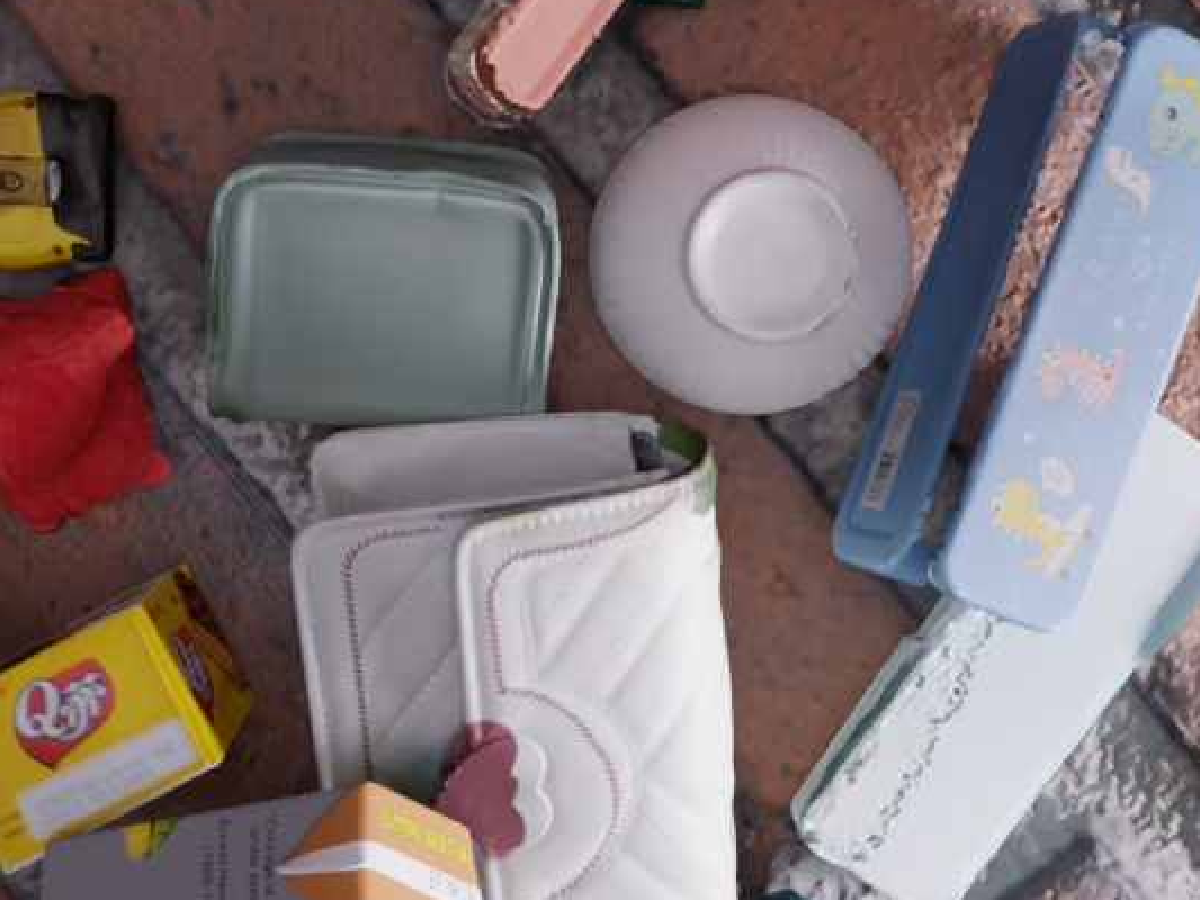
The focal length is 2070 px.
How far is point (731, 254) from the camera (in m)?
0.700
